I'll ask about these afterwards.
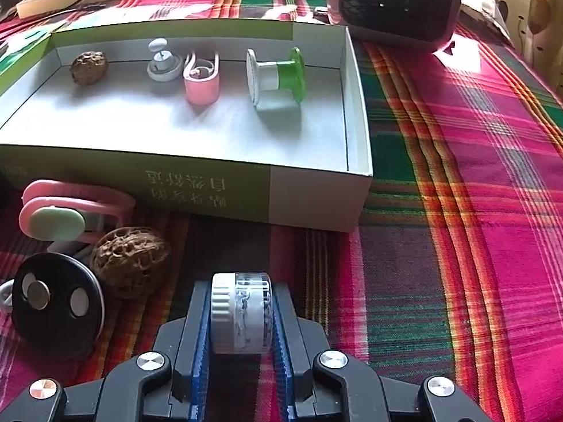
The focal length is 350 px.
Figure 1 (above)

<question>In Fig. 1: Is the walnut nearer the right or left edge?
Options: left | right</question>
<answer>left</answer>
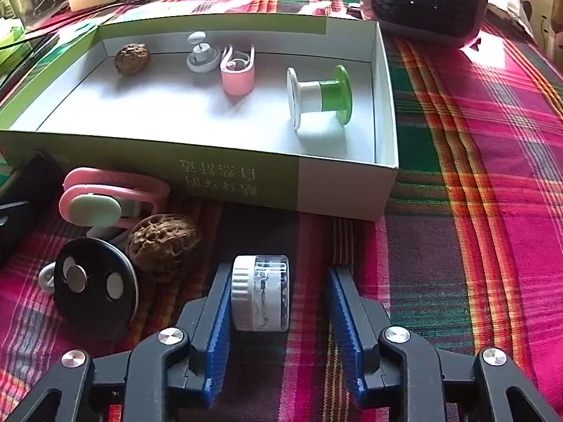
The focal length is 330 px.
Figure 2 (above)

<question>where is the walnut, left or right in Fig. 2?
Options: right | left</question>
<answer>left</answer>
